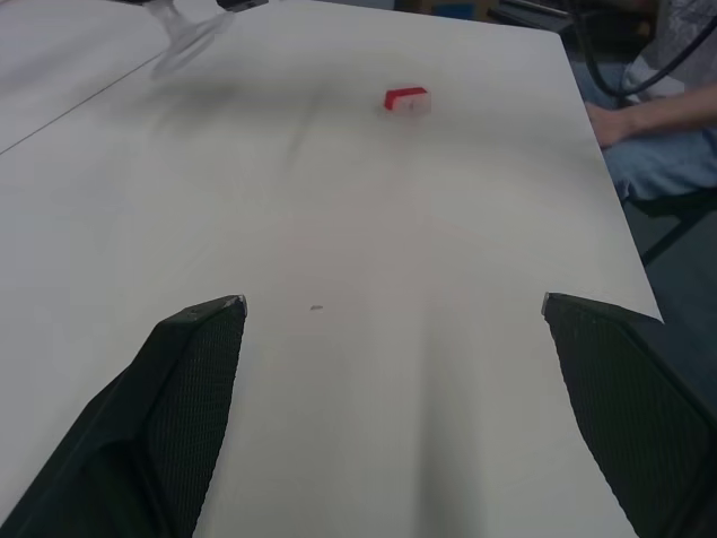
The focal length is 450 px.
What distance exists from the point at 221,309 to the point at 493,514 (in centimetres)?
11.8

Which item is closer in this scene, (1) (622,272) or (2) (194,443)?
(2) (194,443)

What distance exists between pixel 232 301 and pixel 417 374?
0.11m

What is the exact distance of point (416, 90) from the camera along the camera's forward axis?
14.19 inches

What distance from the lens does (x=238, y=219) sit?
249mm

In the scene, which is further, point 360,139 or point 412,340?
point 360,139

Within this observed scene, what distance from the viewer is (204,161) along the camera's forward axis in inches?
11.42

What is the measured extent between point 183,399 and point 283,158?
0.817ft

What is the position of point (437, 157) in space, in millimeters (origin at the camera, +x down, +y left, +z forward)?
(-77, -55, 312)

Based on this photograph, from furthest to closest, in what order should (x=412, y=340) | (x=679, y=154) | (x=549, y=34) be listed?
(x=679, y=154) → (x=549, y=34) → (x=412, y=340)

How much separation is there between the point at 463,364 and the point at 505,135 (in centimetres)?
22.3

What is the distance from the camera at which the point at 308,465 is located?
6.02 inches

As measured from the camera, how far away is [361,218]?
25.7 centimetres

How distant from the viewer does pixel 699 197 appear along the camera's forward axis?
92.8cm

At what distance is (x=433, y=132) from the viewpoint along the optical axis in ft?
1.10

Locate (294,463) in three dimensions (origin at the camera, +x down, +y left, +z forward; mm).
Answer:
(67, 22, 152)

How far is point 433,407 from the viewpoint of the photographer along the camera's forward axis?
174mm

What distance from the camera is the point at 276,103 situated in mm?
354

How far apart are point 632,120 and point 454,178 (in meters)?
0.72

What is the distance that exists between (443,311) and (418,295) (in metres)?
0.01

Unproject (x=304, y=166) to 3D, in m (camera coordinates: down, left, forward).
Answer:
(-0.067, 0.035, 0.293)

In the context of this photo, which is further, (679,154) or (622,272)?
(679,154)

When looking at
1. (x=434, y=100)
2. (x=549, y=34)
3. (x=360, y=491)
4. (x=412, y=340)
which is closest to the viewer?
(x=360, y=491)
